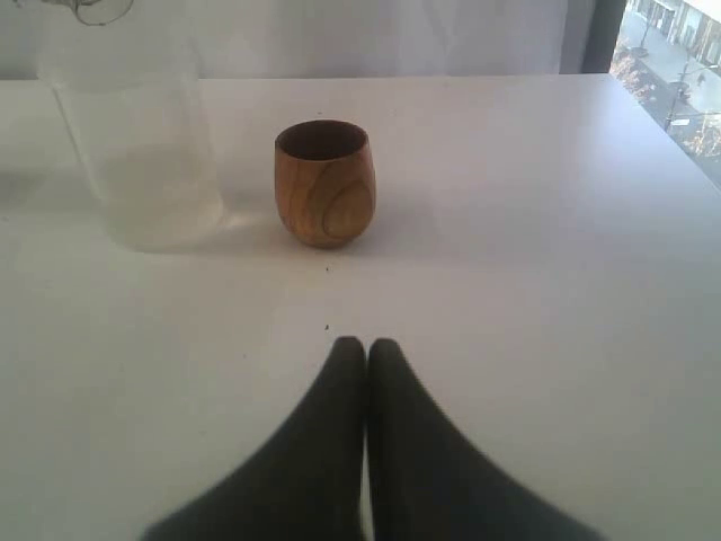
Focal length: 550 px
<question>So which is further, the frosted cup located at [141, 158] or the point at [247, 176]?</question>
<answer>the point at [247, 176]</answer>
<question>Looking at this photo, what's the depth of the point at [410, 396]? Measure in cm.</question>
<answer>9.5 centimetres</answer>
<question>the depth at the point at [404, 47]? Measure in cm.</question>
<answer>76.7 centimetres</answer>
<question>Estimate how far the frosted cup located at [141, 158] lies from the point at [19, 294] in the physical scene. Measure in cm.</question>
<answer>14.1 centimetres</answer>
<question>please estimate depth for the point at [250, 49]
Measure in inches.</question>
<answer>30.3 inches</answer>
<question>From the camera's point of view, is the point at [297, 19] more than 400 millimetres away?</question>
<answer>yes</answer>
